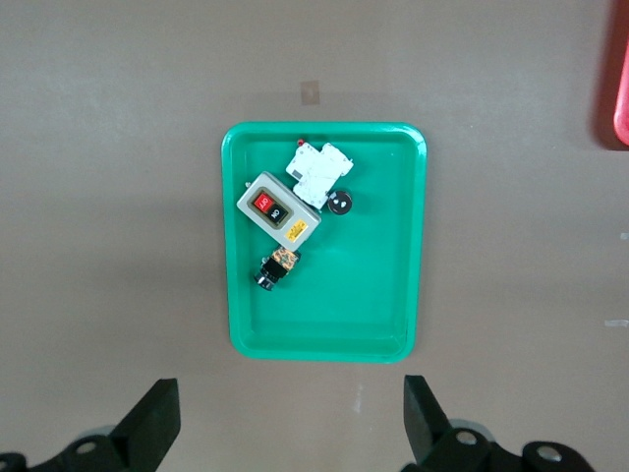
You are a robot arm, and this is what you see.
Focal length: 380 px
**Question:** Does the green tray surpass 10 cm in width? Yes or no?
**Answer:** Yes.

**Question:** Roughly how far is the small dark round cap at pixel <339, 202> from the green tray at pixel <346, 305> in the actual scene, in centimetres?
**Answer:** 16.5 cm.

